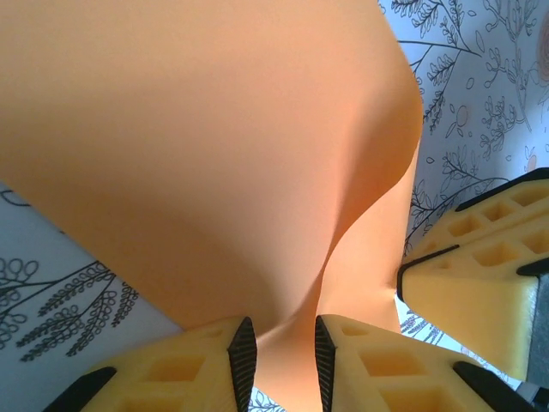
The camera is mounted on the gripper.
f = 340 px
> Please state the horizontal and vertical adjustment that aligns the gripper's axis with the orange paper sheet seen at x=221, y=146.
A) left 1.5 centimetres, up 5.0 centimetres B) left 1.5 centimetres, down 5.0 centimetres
A)
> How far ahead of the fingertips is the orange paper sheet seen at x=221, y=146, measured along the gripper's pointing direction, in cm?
0.8 centimetres
